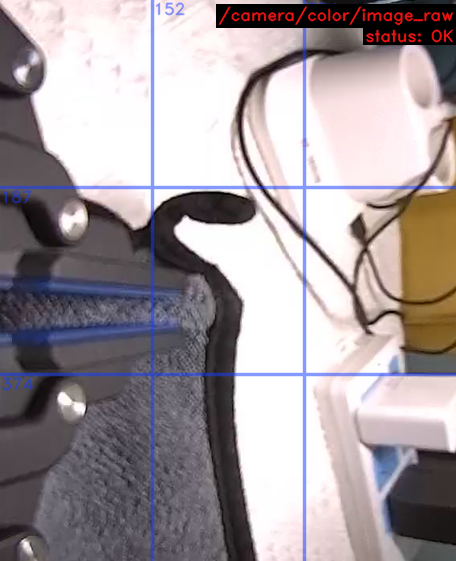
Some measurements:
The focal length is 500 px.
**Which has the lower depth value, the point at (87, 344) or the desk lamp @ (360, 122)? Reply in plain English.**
The point at (87, 344) is closer to the camera.

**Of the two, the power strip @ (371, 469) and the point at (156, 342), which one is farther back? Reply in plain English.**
The more distant is the power strip @ (371, 469).

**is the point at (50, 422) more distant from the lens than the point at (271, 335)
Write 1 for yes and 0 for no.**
0

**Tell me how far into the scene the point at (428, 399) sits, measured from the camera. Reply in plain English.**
25.0 centimetres, roughly.

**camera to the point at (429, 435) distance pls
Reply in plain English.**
About 24.1 centimetres from the camera.

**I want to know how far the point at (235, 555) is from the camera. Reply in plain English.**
It's 14.6 centimetres away.

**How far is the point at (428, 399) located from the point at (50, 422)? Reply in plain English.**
Straight line: 22.7 centimetres.

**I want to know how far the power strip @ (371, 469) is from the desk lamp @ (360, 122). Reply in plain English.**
~20.7 centimetres

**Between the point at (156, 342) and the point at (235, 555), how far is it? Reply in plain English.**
My estimate is 8.7 centimetres.

